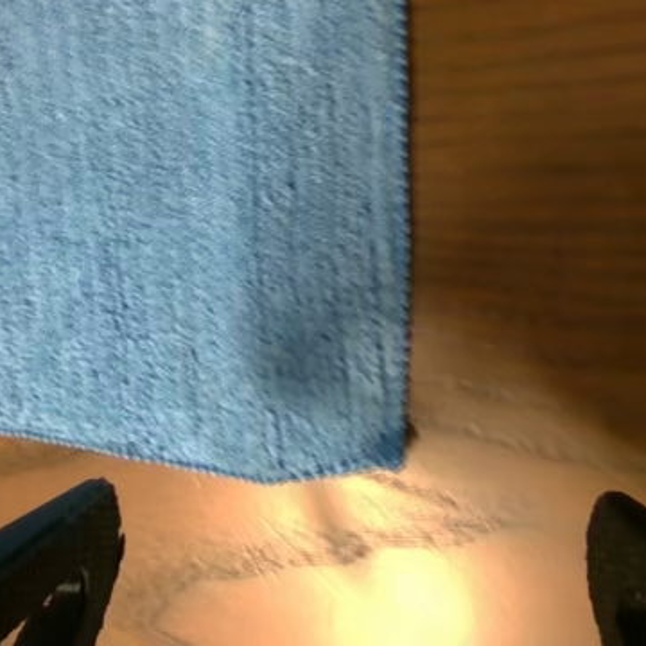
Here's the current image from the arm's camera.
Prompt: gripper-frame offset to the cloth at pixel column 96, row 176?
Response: From the current fingertip position, the cloth is reached by moving 6 centimetres to the left, 4 centimetres up and 7 centimetres forward.

